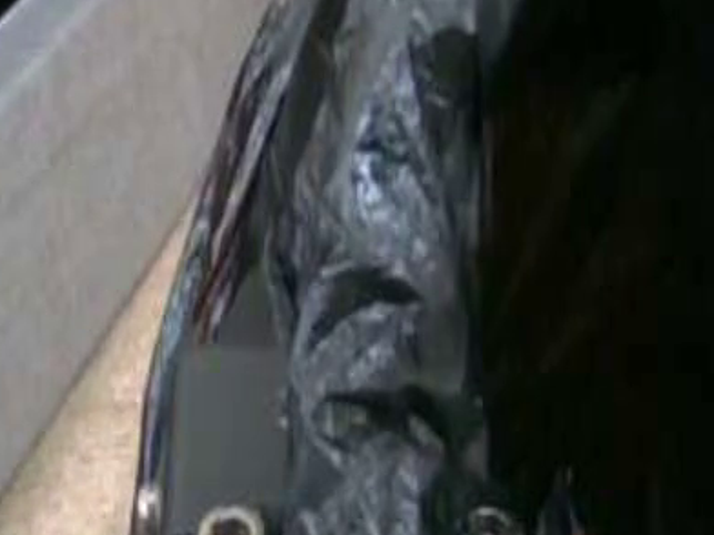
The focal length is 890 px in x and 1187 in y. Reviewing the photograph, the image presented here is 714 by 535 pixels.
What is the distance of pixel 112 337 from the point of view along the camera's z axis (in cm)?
63.0

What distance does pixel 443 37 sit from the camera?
11.6cm

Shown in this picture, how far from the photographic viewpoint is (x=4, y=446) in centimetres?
52.6

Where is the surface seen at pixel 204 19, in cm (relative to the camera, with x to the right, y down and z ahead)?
(-12.2, -14.9, 71.4)

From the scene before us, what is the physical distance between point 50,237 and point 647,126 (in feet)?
1.396

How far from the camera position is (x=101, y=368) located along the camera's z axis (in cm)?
61.0

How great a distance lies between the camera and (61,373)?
1.877 feet

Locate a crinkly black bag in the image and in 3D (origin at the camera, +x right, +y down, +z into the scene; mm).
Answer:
(385, 277), at (3, 1, 106)

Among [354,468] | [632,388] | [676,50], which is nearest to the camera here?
[354,468]

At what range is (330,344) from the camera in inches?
4.08

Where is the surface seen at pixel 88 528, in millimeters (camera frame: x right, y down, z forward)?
(-164, 120, 526)

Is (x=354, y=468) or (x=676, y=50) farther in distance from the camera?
(x=676, y=50)

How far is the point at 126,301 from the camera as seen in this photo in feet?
2.100

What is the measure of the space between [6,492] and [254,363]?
18.81 inches

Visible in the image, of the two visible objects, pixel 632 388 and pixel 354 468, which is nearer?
pixel 354 468

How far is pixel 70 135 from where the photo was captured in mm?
556

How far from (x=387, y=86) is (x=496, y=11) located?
0.053ft
